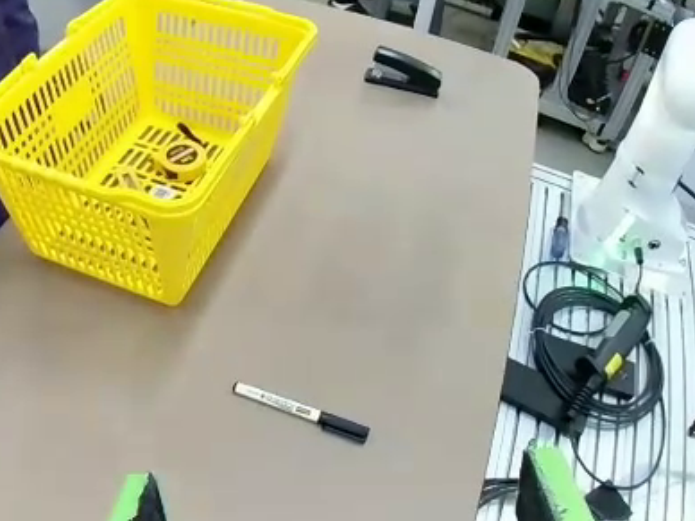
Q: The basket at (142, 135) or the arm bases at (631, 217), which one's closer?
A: the basket
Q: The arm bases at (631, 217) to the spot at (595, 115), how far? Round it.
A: 67 in
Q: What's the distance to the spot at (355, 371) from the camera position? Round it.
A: 26 in
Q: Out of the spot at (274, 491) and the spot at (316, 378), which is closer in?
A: the spot at (274, 491)
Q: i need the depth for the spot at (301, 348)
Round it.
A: 26 in
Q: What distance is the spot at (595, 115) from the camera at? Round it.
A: 98 in
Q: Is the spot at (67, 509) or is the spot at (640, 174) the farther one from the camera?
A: the spot at (640, 174)
